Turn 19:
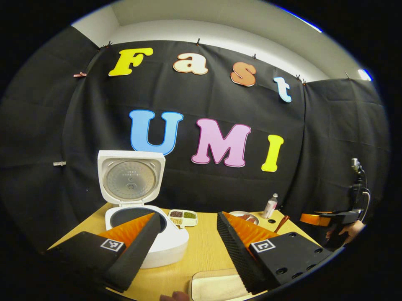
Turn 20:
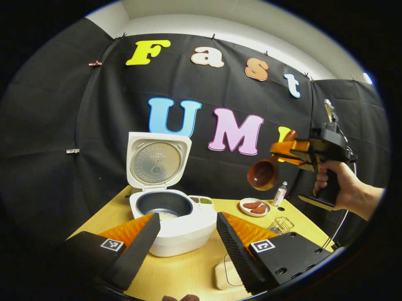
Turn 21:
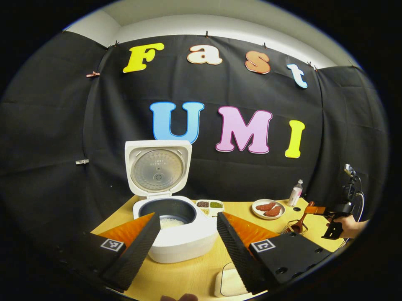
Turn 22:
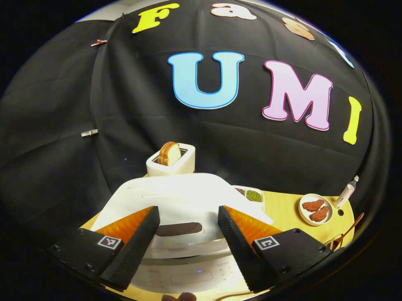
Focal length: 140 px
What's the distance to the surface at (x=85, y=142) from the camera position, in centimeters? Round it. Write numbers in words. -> sixty centimetres
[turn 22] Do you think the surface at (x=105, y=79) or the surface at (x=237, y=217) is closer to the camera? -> the surface at (x=237, y=217)
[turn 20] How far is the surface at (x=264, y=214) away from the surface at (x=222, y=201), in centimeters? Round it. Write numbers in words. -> twenty-eight centimetres
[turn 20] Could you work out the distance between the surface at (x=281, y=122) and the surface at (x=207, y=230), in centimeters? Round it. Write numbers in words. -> ninety-two centimetres
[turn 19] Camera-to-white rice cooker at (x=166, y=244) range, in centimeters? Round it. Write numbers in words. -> twenty-five centimetres
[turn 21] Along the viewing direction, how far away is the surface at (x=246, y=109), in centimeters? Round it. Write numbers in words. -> seventy-five centimetres
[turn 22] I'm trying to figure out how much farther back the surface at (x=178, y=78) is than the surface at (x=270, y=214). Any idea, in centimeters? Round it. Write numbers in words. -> ten centimetres
